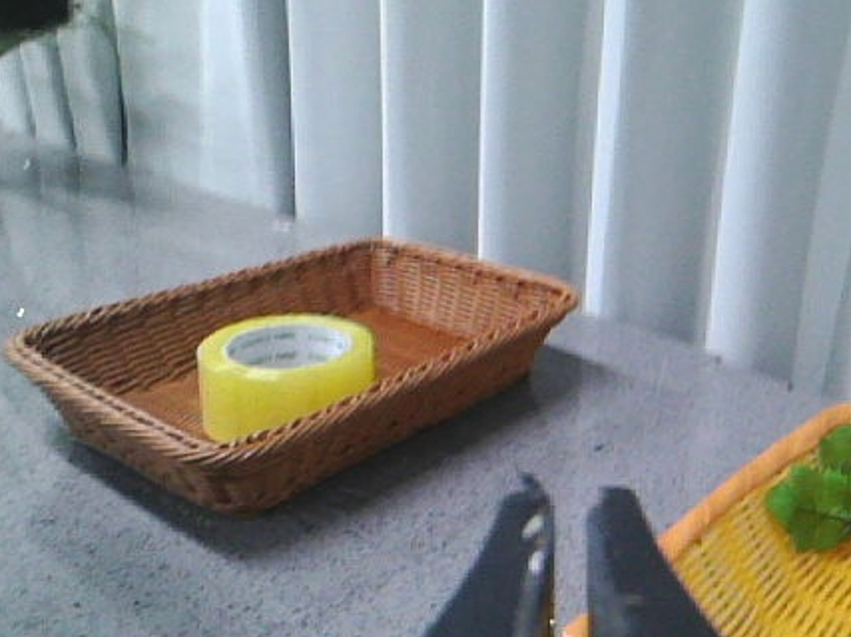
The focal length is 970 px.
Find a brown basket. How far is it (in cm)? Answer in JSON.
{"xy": [459, 323], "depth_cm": 79.8}
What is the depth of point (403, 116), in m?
0.989
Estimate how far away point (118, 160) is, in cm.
136.1
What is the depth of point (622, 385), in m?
0.753
